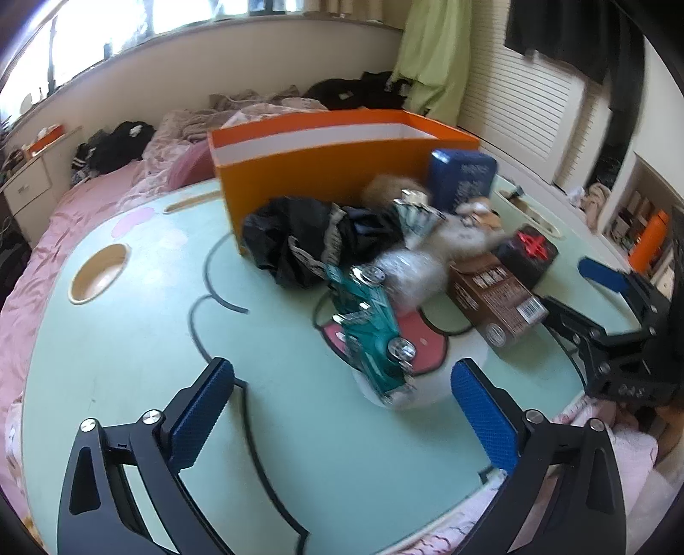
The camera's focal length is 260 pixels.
depth from camera for the mint-green table at pixel [128, 342]
Measure in centimeters. Answer in a sentence. The mint-green table at pixel [128, 342] lies at roughly 12.2 cm from the camera.
Let me know the depth of the teal toy car at pixel [372, 329]. Measure in centimeters. Answer in a sentence. Measured from the camera, the teal toy car at pixel [372, 329] is 11.0 cm away.
Which is at a greater distance from the camera, the orange box at pixel [325, 171] or the brown card box at pixel [496, 299]? Answer in a sentence. Of the orange box at pixel [325, 171] and the brown card box at pixel [496, 299], the one farther from the camera is the orange box.
How long would a straight line from the mint-green table at pixel [128, 342] to the brown card box at pixel [496, 299] be? Measure in centimeters. Answer in a sentence. In the real scene, the mint-green table at pixel [128, 342] and the brown card box at pixel [496, 299] are separated by 22.5 cm, point to point.
How far back from the lens is the point at [517, 309]? Measure in centimeters. Answer in a sentence. Along the camera's viewing axis, the point at [517, 309] is 12.5 cm out.
